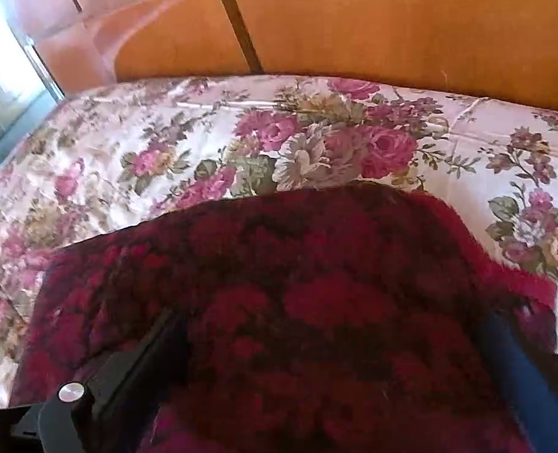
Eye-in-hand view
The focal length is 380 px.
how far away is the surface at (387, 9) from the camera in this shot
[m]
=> 0.300 meters
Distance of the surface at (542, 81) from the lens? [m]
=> 0.262 meters
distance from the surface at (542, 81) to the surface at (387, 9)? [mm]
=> 161 millimeters
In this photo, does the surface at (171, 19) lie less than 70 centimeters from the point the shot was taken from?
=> yes
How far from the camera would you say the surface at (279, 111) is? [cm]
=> 33.8 centimeters
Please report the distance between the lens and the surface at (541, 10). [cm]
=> 21.2 centimeters
